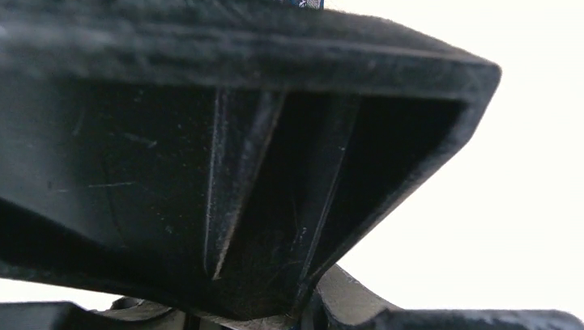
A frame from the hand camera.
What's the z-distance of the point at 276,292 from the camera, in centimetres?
It's about 7.1 cm away.
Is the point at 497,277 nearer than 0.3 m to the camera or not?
yes
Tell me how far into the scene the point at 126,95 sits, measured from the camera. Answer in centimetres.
Its depth is about 3.8 cm.
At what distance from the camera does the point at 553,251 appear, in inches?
It's about 6.4 in away.
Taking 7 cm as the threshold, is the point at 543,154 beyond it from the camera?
yes
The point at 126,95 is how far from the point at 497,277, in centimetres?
Straight line: 17.7 cm.
